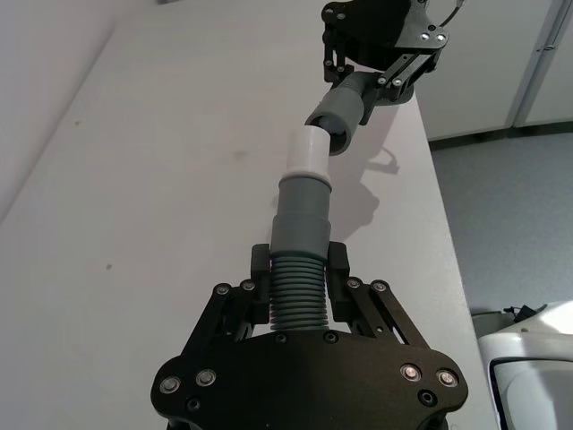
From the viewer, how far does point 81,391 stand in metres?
0.25

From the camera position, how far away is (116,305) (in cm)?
30.1

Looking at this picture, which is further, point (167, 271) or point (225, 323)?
point (167, 271)

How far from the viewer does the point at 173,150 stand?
0.44 meters

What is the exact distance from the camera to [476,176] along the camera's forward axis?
991 mm

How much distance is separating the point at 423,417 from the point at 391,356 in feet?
0.06

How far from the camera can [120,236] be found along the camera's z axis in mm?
352

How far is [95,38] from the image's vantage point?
2.086 ft

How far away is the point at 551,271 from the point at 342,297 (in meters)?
0.86

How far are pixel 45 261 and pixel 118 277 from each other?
0.08 m

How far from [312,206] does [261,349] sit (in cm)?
7.1

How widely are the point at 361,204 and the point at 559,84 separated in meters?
0.86

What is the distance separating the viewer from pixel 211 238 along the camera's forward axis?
1.128ft

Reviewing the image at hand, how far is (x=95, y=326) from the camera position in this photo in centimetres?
28.8

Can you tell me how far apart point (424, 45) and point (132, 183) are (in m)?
0.33

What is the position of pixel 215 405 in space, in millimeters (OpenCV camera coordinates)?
(-19, 50, 93)

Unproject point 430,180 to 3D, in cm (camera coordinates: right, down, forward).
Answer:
(13.7, -3.4, 33.4)

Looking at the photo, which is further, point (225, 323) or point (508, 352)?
point (508, 352)

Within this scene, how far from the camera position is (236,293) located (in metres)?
0.14

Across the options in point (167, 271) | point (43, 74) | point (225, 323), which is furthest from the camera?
point (43, 74)

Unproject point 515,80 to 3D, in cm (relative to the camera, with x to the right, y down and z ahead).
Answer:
(57.0, -33.8, 86.5)

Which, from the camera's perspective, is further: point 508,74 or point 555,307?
point 508,74

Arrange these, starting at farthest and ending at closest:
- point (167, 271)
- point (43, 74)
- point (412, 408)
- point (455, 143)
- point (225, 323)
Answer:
point (455, 143), point (43, 74), point (167, 271), point (225, 323), point (412, 408)
